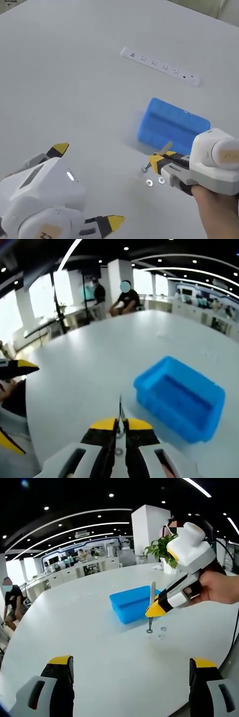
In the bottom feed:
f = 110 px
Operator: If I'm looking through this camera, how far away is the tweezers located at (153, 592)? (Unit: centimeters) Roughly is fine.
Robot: 21 centimeters
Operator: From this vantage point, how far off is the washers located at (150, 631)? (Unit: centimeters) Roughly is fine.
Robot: 27 centimeters
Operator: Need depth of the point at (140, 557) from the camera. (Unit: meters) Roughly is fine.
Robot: 2.71 meters
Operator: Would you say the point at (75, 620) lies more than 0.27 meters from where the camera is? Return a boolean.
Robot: True
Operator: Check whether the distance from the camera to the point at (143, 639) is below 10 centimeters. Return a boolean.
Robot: False
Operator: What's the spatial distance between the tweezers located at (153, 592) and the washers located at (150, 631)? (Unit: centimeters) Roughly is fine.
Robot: 12 centimeters
